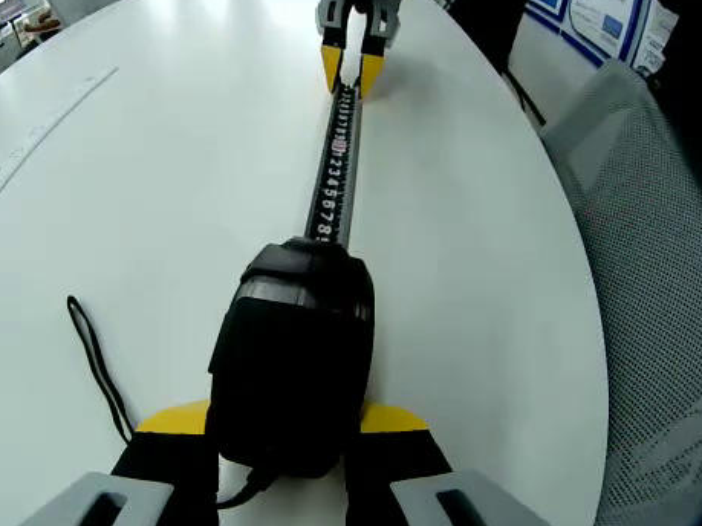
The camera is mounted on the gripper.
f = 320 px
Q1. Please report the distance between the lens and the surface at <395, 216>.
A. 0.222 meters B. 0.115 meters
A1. A

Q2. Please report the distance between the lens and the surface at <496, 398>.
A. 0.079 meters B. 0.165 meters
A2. B

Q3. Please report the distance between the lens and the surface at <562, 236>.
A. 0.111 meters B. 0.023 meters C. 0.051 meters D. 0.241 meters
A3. D

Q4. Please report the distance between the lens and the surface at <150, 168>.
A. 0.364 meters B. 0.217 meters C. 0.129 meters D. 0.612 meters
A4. B

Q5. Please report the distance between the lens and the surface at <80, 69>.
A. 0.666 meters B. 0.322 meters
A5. B

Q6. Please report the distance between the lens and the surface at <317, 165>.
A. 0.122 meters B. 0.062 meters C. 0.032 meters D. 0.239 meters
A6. D

